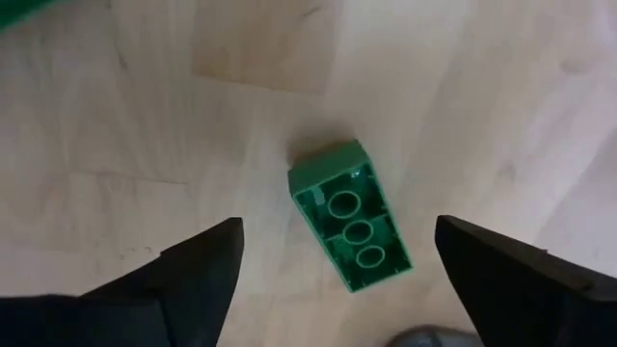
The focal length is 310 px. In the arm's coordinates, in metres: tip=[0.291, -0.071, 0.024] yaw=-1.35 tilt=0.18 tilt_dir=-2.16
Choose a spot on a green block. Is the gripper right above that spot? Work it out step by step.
Green block: at (351, 216)
Spot straight below the gripper: (333, 208)
Error right in the picture: about 0.007 m
Error up in the picture: about -0.004 m
Picture right, in the arm's axes = (cos(yaw), sin(yaw)) = (cos(-1.35), sin(-1.35)) = (0.219, -0.976)
Picture up, in the arm's axes = (-sin(yaw), cos(yaw)) = (0.976, 0.219)
Move = error right * picture right + error up * picture up = 0.007 * (0.219, -0.976) + (-0.004) * (0.976, 0.219) = (-0.002, -0.008) m
Target = tip + move = (0.291, -0.071) + (-0.002, -0.008) = (0.289, -0.079) m
Length of the move = sqrt((-0.002)^2 + (-0.008)^2) = 0.008 m
Lined up (within 0.02 m)? 0.008 < 0.02, so yes
